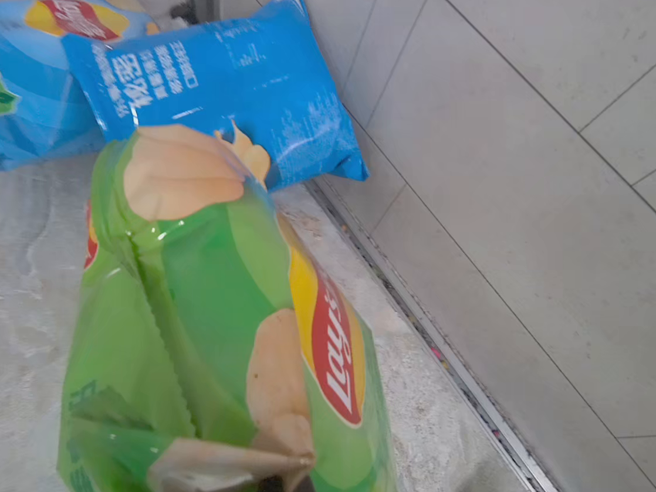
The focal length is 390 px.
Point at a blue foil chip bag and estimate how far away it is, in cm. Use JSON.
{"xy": [235, 78], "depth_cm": 29.4}
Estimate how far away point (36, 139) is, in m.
0.298
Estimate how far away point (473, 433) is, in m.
0.314
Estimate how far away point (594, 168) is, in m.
0.215
